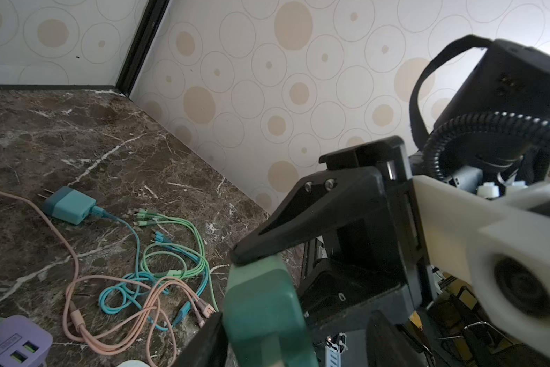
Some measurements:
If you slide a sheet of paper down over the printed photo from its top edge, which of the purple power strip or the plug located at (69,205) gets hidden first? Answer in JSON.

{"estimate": "the plug"}

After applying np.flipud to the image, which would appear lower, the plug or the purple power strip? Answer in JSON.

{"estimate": "the plug"}

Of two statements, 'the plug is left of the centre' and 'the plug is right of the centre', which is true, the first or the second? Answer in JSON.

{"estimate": "the first"}

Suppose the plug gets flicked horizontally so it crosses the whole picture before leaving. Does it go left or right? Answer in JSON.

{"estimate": "right"}

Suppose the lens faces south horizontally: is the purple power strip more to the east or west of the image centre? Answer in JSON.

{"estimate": "east"}

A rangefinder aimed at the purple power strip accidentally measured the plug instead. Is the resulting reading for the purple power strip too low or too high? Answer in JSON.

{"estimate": "too high"}

